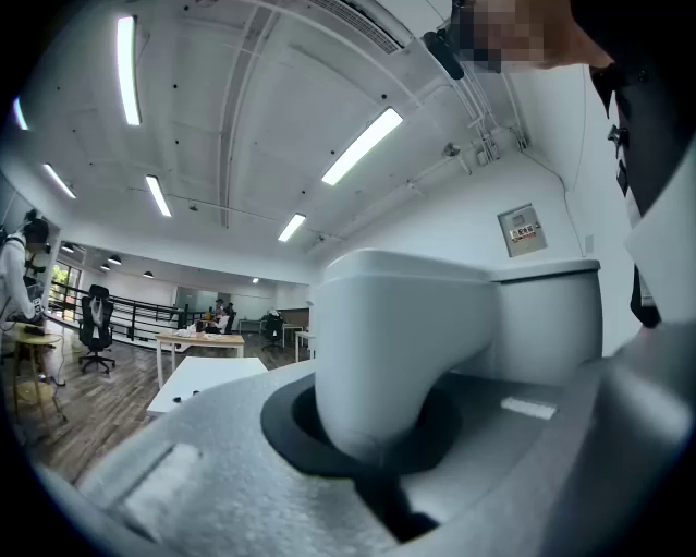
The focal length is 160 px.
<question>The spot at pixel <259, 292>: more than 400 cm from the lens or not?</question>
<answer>yes</answer>
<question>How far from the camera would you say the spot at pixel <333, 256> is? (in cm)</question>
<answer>Depth: 433.1 cm.</answer>
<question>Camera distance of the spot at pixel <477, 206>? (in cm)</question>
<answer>I'd estimate 162.5 cm.</answer>
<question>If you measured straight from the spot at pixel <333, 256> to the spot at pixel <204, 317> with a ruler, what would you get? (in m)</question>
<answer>About 4.697 m.</answer>
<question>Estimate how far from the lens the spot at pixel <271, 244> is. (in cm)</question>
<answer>It's about 440.9 cm away.</answer>
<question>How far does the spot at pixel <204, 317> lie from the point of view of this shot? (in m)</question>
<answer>The camera is 4.327 m from the spot at pixel <204, 317>.</answer>
